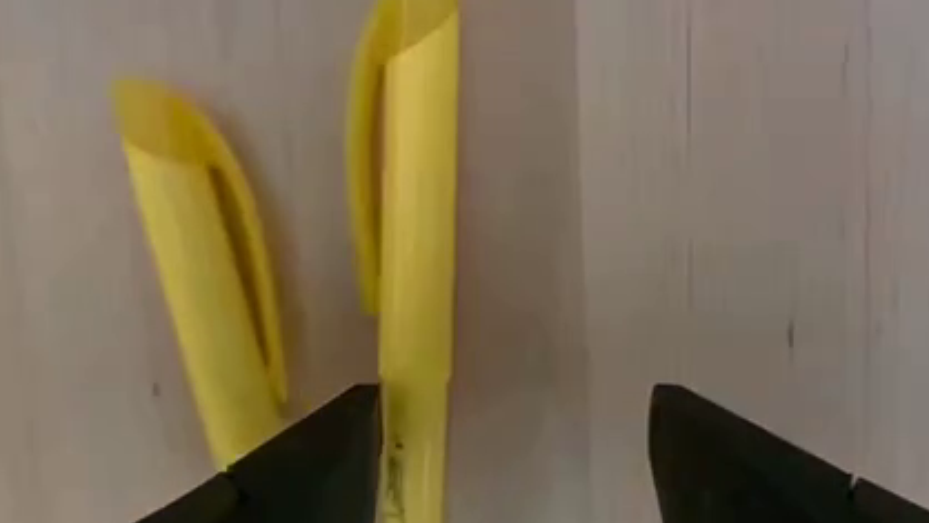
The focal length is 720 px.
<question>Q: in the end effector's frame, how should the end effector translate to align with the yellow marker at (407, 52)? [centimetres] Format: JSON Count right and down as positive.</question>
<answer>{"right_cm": -1.7, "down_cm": -5.2}</answer>
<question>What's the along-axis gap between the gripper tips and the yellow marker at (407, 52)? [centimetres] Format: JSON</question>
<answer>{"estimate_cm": 1.3}</answer>
